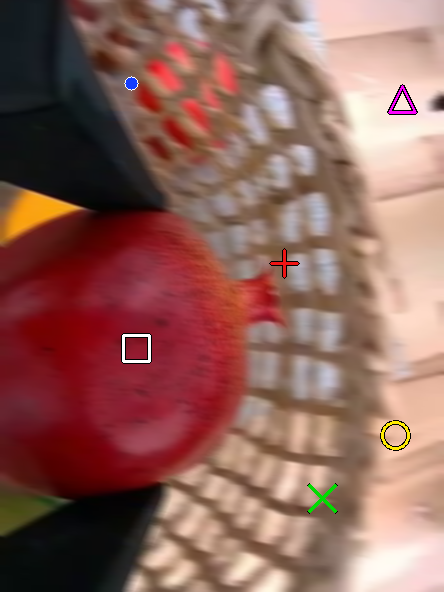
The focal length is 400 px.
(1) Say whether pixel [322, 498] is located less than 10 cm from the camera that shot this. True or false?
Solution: false
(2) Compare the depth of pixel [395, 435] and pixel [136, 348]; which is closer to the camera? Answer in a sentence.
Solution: Weighing pixel [395, 435] against pixel [136, 348] for camera distance, the nearer is pixel [136, 348].
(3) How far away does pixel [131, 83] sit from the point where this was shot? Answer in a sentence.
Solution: Judging by eye, pixel [131, 83] is 21.8 cm from the camera.
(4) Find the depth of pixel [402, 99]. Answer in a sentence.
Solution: Pixel [402, 99] is at a depth of 34.3 cm.
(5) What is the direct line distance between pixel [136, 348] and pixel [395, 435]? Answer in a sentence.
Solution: Pixel [395, 435] lies at a distance from pixel [136, 348] of about 30.4 cm.
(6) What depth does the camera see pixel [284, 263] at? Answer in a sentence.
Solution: Seen from the camera, pixel [284, 263] lies at a depth of 19.6 cm.
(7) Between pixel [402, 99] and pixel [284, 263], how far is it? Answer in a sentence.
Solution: A string stretched from pixel [284, 263] to pixel [402, 99] would measure 24.2 cm.
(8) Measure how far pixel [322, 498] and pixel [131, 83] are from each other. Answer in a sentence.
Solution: The vector from pixel [322, 498] to pixel [131, 83] has a length of 22.0 cm.
